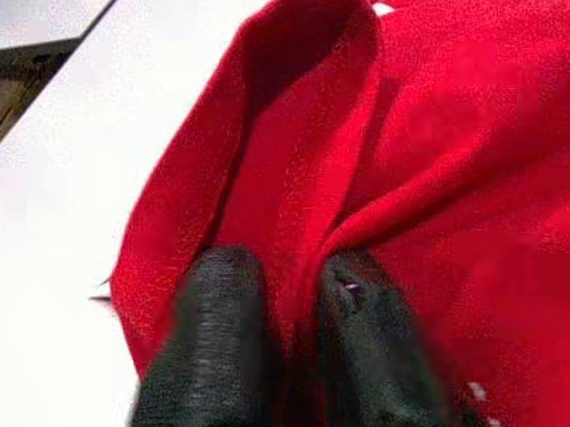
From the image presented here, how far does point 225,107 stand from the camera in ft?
0.312

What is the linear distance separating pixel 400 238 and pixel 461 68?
3.5 centimetres

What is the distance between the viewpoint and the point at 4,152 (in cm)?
50.1

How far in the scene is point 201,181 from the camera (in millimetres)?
99

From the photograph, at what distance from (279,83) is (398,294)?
0.143ft

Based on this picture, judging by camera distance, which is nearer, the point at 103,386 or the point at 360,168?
the point at 360,168

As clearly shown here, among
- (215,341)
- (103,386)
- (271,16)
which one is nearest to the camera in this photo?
(215,341)

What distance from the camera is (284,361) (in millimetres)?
85

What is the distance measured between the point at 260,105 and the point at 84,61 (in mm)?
481

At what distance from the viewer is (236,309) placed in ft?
0.229

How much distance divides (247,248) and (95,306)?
0.686ft

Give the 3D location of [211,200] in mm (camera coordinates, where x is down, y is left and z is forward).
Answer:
(-2, 14, 99)

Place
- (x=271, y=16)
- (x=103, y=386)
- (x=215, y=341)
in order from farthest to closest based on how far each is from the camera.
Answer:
(x=103, y=386) > (x=271, y=16) > (x=215, y=341)

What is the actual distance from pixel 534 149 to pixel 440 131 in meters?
0.018

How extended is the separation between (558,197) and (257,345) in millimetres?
68

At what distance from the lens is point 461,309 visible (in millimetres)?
98

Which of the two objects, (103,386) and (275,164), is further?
(103,386)

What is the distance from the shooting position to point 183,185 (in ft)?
0.325

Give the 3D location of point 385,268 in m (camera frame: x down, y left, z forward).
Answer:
(0.010, -0.017, 0.096)

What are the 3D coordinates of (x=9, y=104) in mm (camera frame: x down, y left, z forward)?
(-244, 617, 1158)

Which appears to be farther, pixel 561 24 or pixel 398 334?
pixel 561 24

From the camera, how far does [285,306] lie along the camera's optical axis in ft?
0.297

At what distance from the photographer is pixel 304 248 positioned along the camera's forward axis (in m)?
0.094
